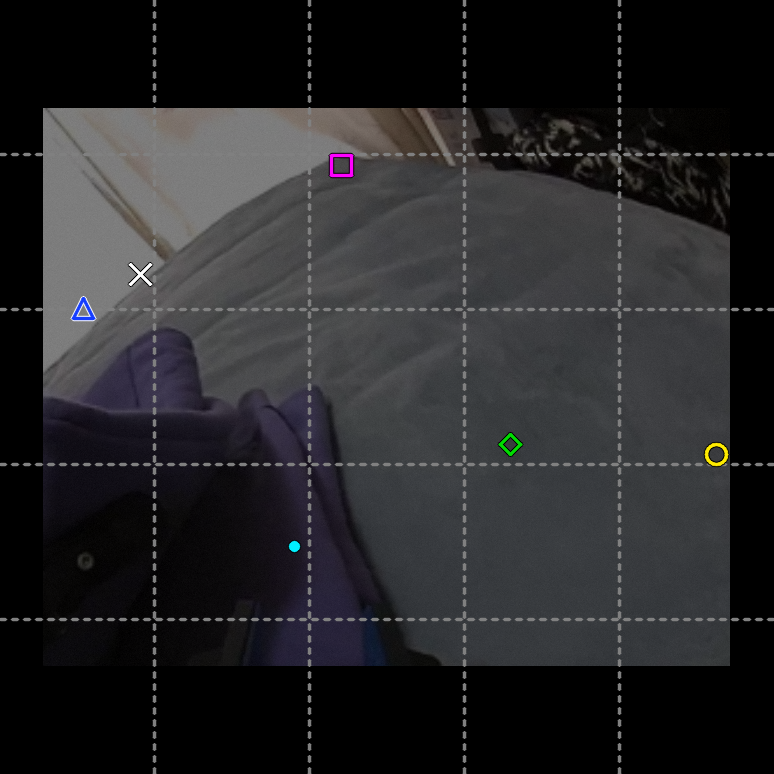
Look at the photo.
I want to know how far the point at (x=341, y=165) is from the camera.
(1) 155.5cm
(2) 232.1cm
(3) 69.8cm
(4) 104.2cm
4
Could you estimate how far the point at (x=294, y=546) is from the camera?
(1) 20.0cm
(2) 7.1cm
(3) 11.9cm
1
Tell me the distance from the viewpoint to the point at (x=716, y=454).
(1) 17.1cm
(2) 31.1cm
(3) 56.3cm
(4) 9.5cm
1
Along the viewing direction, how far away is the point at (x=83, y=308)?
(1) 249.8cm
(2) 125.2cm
2
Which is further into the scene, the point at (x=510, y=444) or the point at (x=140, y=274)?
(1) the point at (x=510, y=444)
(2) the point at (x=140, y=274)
2
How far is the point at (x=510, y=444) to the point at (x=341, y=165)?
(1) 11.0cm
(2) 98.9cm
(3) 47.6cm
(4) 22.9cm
2
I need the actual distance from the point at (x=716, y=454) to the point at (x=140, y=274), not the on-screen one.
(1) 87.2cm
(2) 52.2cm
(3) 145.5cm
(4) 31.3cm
3
